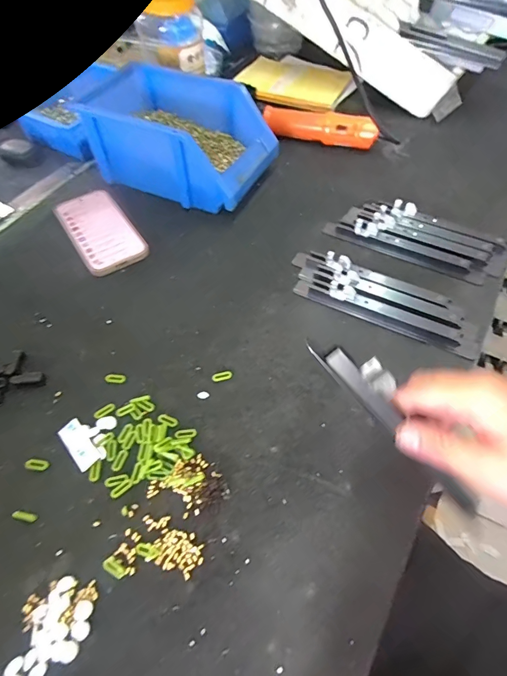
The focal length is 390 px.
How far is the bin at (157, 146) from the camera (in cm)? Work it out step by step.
Edges: (73, 106), (278, 147)
True size across the line of sight ≈ 30.3 cm
Size in the image = sqrt((278 - 73)^2 + (147 - 106)^2) = 209 px
Distance = focal length * true size / size in the image = 390 * 30.3 / 209 = 56.5 cm
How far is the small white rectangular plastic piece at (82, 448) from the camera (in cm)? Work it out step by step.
Edges: (68, 422), (94, 463)
True size across the line of sight ≈ 4.6 cm
Size in the image = sqrt((94 - 68)^2 + (463 - 422)^2) = 49 px
Distance = focal length * true size / size in the image = 390 * 4.6 / 49 = 36.6 cm
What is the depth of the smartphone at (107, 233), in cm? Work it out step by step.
Edges: (80, 195), (124, 268)
True size across the line of sight ≈ 11.6 cm
Size in the image = sqrt((124 - 80)^2 + (268 - 195)^2) = 85 px
Distance = focal length * true size / size in the image = 390 * 11.6 / 85 = 53.2 cm
